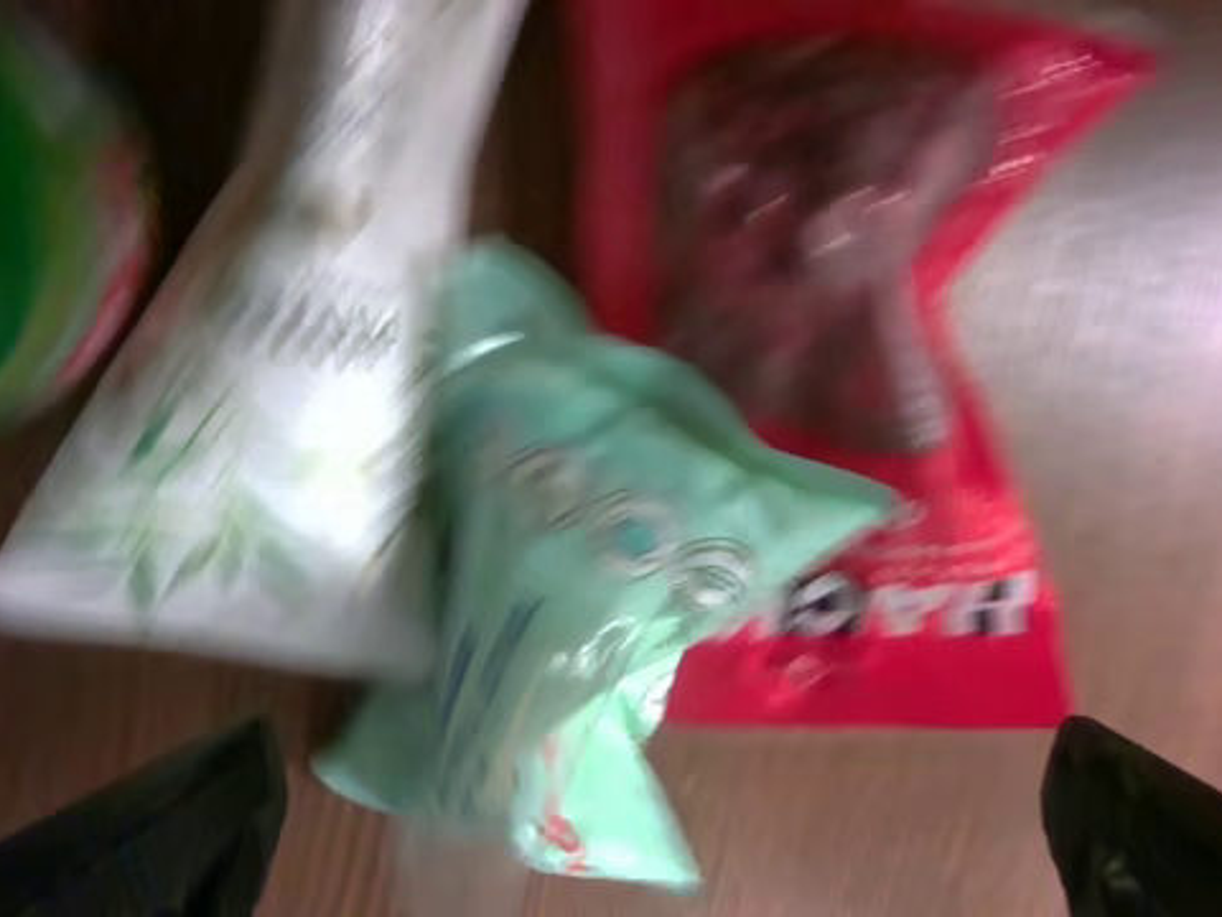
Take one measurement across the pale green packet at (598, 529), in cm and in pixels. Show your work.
True size ≈ 9.5 cm
Edges: (446, 824), (684, 365)
Apparent size = sqrt((684 - 446)^2 + (824 - 365)^2) = 517 px
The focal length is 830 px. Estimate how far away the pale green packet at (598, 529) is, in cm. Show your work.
Distance from the camera = focal length * true size / apparent size = 830 * 9.5 / 517 = 15.3 cm
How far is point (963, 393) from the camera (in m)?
0.174
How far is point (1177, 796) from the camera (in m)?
0.073
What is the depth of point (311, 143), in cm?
12.5
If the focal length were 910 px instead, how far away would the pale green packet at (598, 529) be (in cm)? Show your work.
Distance from the camera = focal length * true size / apparent size = 910 * 9.5 / 517 = 16.7 cm
